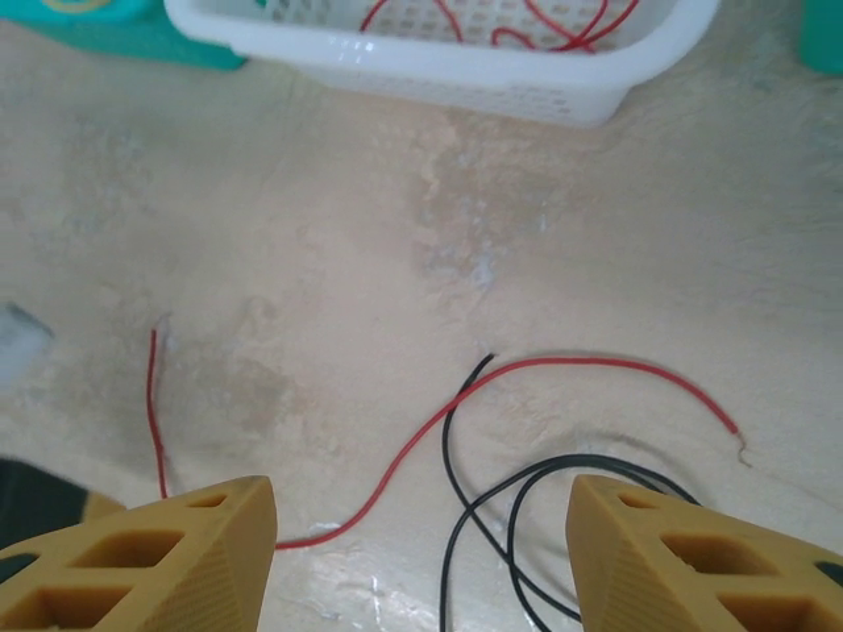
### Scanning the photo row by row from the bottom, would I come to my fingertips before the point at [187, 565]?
No.

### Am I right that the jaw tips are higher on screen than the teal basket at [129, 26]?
No.

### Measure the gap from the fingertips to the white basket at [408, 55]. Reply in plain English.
18.2 cm from the fingertips.

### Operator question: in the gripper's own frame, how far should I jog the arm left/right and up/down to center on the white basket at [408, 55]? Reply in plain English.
The gripper should go 0.7 cm to the left and 7.1 cm up.

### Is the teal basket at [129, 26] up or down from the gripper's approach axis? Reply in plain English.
For pointing at the teal basket at [129, 26], the required vertical shift in gripper coordinates is up.

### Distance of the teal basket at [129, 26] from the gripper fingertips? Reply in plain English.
Distance is 34.8 cm.

